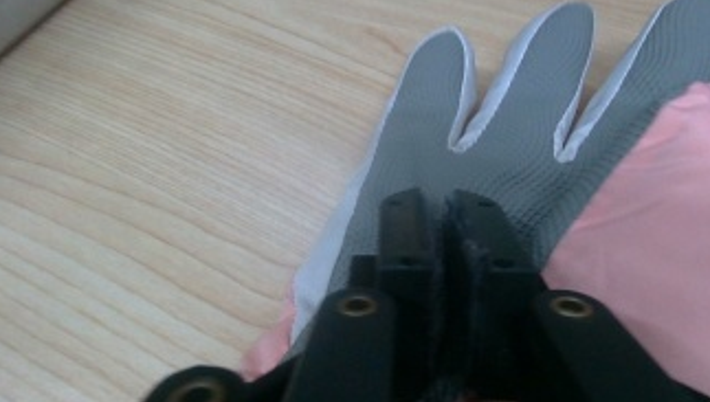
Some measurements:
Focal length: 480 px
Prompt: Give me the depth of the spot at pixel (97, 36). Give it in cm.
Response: 20.9 cm

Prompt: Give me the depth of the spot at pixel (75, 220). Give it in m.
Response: 0.162 m

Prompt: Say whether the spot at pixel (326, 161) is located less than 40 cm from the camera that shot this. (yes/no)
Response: Yes

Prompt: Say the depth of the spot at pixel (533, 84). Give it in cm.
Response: 12.8 cm

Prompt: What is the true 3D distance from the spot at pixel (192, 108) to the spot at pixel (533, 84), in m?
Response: 0.120 m

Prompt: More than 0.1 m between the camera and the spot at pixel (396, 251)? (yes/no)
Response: No

